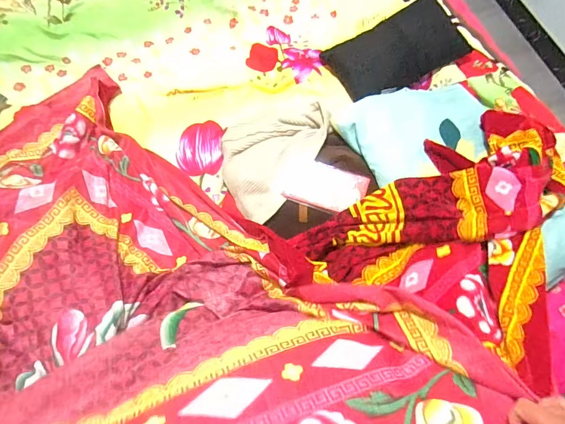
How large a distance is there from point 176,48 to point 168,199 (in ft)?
1.653

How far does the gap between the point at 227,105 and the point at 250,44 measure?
22.3 cm

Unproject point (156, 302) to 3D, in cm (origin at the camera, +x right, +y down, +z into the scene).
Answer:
(-24.2, 17.4, 75.4)

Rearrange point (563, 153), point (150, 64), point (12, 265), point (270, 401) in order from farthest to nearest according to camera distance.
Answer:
point (150, 64) → point (563, 153) → point (12, 265) → point (270, 401)

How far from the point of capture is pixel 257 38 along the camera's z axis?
3.644ft

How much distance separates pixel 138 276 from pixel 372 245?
17.99 inches

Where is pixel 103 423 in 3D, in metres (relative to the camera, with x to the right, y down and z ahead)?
(-0.234, 0.276, 0.508)

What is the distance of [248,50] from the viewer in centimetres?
110.1

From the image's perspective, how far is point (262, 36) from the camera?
1.109m

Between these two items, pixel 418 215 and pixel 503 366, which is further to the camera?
pixel 418 215

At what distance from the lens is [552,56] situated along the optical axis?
1801 millimetres

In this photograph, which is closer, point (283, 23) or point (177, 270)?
point (177, 270)

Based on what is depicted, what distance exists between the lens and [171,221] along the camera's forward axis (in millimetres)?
869

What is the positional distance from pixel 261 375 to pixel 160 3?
43.50 inches

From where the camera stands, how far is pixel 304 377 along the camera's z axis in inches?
20.29

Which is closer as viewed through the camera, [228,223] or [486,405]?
[486,405]

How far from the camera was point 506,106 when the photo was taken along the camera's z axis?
0.957 m

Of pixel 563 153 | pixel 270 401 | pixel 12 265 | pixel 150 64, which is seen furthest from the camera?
pixel 150 64

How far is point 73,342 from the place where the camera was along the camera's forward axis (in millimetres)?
703

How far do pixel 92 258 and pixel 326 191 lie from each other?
19.56 inches

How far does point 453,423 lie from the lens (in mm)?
472

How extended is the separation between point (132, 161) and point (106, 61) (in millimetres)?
375

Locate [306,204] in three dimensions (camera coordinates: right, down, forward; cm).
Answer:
(5.1, -1.7, 84.9)
